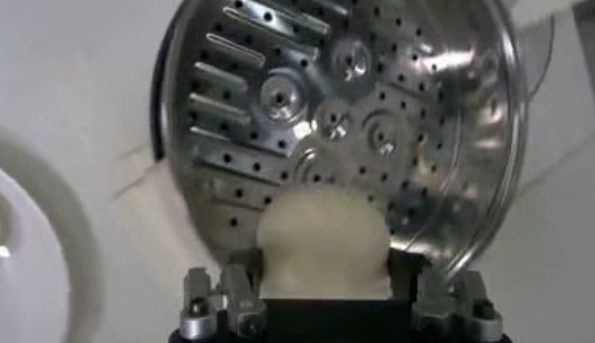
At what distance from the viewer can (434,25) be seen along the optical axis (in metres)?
0.401

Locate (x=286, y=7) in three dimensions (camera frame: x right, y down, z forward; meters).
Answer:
(-0.008, -0.132, 0.340)

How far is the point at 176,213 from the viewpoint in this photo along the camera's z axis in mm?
270

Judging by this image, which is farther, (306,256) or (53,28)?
(53,28)

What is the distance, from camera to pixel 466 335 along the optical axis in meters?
0.148

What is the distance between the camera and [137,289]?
45.4 cm

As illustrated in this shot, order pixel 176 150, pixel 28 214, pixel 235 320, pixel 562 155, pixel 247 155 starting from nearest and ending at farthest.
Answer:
1. pixel 235 320
2. pixel 176 150
3. pixel 247 155
4. pixel 28 214
5. pixel 562 155

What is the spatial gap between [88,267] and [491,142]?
40.6cm

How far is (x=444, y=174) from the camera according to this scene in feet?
1.383

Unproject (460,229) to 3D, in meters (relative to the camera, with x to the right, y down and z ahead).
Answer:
(0.141, 0.050, 0.370)

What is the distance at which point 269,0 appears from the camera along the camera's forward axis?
33.3 centimetres

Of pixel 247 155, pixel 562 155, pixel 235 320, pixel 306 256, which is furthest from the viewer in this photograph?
pixel 562 155

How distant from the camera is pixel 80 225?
1.400 ft

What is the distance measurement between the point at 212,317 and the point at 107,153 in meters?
0.332

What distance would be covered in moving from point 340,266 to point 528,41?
60.0 centimetres

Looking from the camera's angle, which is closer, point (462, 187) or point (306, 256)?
point (306, 256)

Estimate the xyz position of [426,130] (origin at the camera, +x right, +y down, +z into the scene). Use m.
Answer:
(0.124, -0.039, 0.410)

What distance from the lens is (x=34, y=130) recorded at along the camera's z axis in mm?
404

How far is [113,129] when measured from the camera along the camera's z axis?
43.1cm

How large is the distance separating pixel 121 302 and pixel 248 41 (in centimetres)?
30.0

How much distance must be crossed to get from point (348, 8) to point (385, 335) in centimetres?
29.2

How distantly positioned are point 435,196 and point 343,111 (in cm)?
13.0

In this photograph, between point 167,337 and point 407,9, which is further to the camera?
point 167,337
